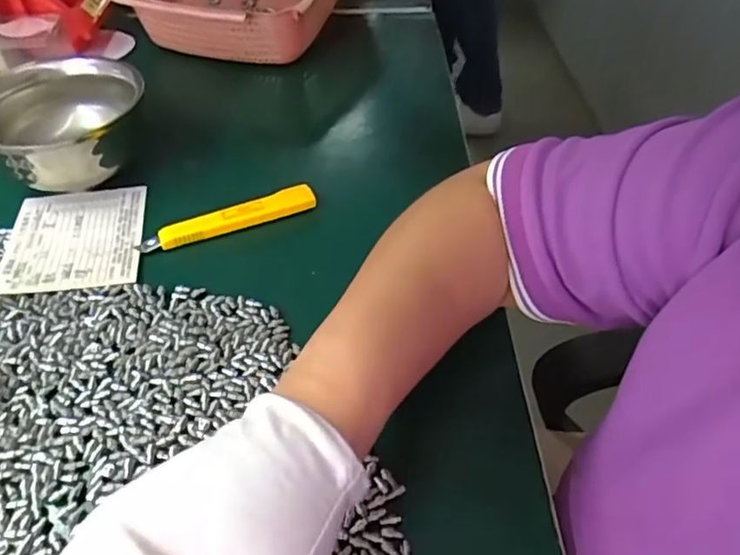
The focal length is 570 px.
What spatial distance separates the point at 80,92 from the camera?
0.462 meters

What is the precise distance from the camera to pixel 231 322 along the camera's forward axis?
352 mm

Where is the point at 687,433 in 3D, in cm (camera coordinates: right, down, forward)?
(13.2, 6.5, 24.1)

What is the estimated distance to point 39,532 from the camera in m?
0.267

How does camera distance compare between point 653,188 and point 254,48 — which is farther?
point 254,48

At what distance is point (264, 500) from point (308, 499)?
15 mm

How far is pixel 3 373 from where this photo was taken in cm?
31.8

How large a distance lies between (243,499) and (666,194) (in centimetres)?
21.0

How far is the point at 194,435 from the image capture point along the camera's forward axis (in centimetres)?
29.8

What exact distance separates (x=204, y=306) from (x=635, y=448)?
0.252 metres

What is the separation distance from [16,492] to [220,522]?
17.5 centimetres

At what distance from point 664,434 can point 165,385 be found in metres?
0.252

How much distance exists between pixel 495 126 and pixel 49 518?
1850 millimetres

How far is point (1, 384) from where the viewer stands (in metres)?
0.315

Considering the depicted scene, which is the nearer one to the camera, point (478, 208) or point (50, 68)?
point (478, 208)

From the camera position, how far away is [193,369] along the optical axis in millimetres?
327

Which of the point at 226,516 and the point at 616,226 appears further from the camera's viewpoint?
the point at 616,226

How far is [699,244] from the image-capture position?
0.782 ft

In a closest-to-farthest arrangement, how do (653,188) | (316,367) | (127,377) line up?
1. (316,367)
2. (653,188)
3. (127,377)

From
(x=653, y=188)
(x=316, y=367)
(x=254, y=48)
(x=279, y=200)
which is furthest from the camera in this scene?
(x=254, y=48)

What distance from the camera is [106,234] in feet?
1.331

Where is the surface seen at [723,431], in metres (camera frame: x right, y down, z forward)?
(0.138, 0.060, 0.226)

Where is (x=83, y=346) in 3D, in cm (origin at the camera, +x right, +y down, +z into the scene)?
(-17.0, 4.1, 33.7)
